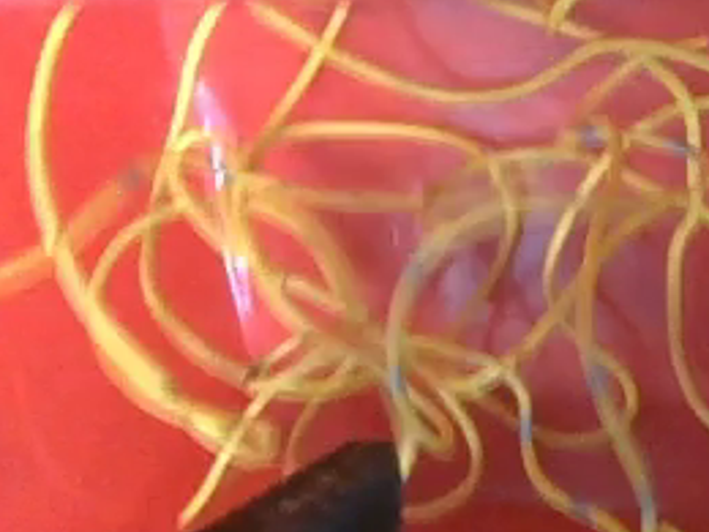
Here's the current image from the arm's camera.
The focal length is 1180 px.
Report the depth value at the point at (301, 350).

I'd estimate 20.8 cm.

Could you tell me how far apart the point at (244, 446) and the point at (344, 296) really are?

About 3.3 cm.

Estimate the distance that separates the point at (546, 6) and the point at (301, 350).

I'd say 7.4 cm.

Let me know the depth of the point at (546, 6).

Maybe 16.7 cm.

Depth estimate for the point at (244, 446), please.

I'd say 21.2 cm.

